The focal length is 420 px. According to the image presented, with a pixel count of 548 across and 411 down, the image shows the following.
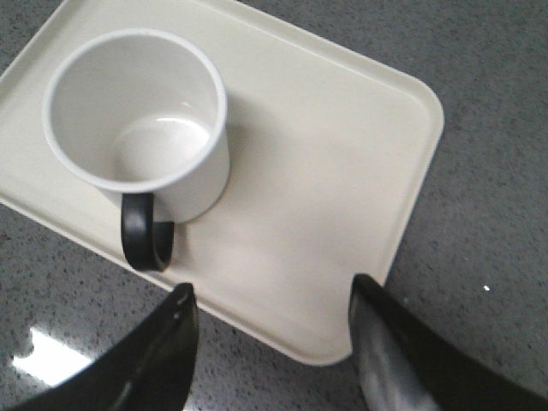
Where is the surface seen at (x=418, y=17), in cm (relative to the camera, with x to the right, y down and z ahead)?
(12.4, -15.0, 35.9)

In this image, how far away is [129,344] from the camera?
8.2 cm

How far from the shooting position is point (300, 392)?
26.1 cm

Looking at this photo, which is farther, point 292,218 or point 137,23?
point 137,23

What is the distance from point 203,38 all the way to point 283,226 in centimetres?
16.6

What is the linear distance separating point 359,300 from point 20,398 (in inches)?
9.73

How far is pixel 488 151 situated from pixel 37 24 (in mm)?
366

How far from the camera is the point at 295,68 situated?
333 mm

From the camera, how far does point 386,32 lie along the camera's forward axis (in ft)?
1.155

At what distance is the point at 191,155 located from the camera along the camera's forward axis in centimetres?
29.7

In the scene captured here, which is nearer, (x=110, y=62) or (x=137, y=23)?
(x=110, y=62)

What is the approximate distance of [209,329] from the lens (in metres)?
0.270

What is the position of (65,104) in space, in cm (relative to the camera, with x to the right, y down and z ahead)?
(-10.8, -4.8, 22.3)

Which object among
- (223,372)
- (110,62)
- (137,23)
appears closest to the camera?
(110,62)

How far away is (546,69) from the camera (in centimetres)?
34.8

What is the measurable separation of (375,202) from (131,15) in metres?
0.243

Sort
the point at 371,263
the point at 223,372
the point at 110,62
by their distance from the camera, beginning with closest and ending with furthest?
the point at 110,62, the point at 223,372, the point at 371,263

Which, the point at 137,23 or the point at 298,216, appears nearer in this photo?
the point at 298,216

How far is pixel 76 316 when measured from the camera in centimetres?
26.9

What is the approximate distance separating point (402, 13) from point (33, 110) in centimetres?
30.3

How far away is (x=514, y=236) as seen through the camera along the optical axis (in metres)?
0.300

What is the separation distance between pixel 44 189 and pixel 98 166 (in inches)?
2.42

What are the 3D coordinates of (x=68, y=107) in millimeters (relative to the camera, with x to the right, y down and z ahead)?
(-107, -47, 225)
